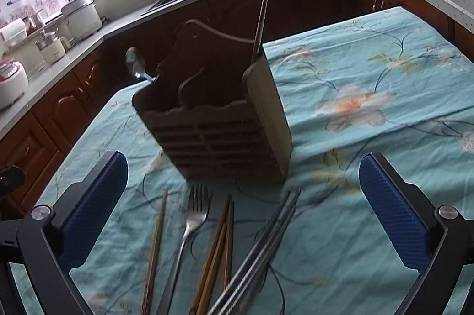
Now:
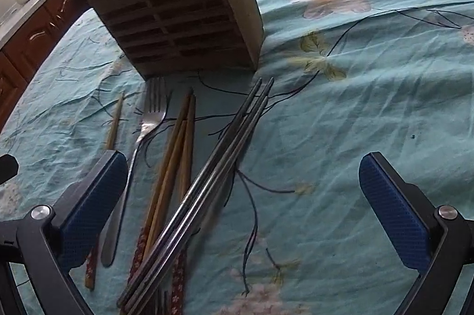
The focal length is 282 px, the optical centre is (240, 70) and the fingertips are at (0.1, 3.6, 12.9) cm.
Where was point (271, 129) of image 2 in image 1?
[297, 235]
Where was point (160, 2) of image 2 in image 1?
[206, 127]
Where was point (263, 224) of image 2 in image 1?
[289, 307]
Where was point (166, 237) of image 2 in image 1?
[212, 313]
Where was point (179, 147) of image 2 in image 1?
[221, 245]
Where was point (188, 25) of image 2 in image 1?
[229, 147]
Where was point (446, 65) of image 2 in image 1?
[444, 176]
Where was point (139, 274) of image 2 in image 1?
out of view
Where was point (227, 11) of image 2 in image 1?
[263, 139]
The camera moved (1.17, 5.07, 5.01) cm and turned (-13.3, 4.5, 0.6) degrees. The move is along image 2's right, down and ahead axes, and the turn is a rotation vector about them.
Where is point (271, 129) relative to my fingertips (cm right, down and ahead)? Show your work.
Match in image 1: (297, 235)
Lens distortion: too large to triangulate
Depth: about 20.3 cm
Right of the camera = (x - centre x) * depth / focal length = (271 - 240) * 20.3 / 282 = 2.2 cm
Down from the camera = (y - centre y) * depth / focal length = (129 - 70) * 20.3 / 282 = 4.2 cm
Offset = (right, down, depth) - fingertips = (2.2, 4.2, 20.3) - (0.1, 3.6, 12.9) = (2.1, 0.6, 7.4) cm
Between the fingers? no
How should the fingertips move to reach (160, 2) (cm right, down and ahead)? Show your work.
Match in image 1: (206, 127)
Lens distortion: too large to triangulate
Depth: about 22.5 cm
Right of the camera: about -6.7 cm
Down from the camera: about -5.8 cm
Offset = (right, down, depth) - fingertips = (-6.7, -5.8, 22.5) - (0.1, 3.6, 12.9) = (-6.8, -9.4, 9.6) cm
Between the fingers? no
